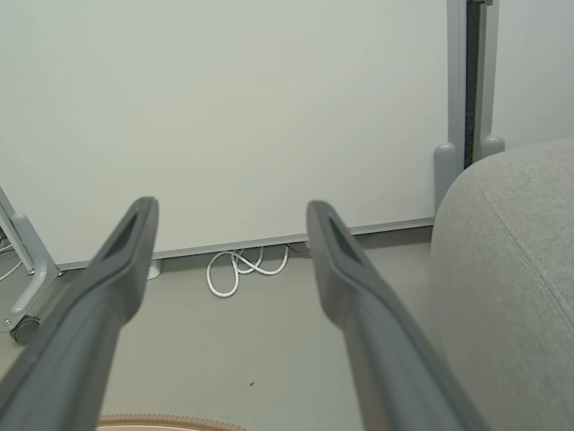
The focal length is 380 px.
closer: the spot at pixel 236,378 or the spot at pixel 161,307 - the spot at pixel 236,378
extra camera distance the spot at pixel 180,90 compared to the spot at pixel 572,364 - 41.4 cm
the spot at pixel 563,169 depth from viewpoint - 39.5 cm
range the spot at pixel 572,364 to the spot at pixel 161,307 - 75.6 cm
the spot at pixel 180,90 → the spot at pixel 563,169 length - 57.7 cm
further back: the spot at pixel 522,30 or the spot at pixel 258,198 - the spot at pixel 258,198
